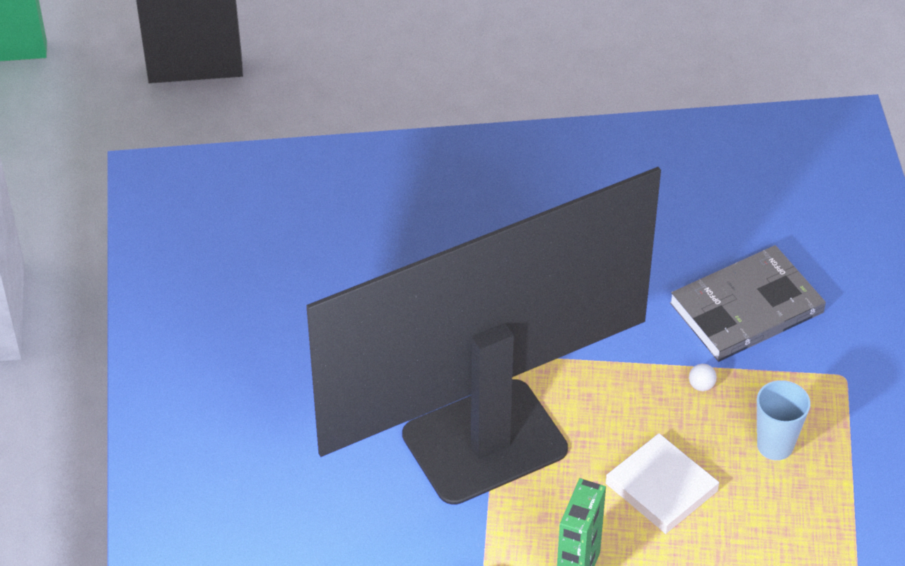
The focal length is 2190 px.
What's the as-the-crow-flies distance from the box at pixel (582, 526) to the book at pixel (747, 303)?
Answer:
about 0.62 meters
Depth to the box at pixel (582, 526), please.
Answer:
about 3.07 meters
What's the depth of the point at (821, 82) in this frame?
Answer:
about 4.98 meters
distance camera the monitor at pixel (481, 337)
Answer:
about 3.15 meters
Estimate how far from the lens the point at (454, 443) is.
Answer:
about 3.36 meters
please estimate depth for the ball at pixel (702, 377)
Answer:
about 3.41 meters
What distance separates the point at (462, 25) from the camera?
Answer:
about 5.11 meters
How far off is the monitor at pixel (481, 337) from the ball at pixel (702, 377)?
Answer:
about 0.44 meters
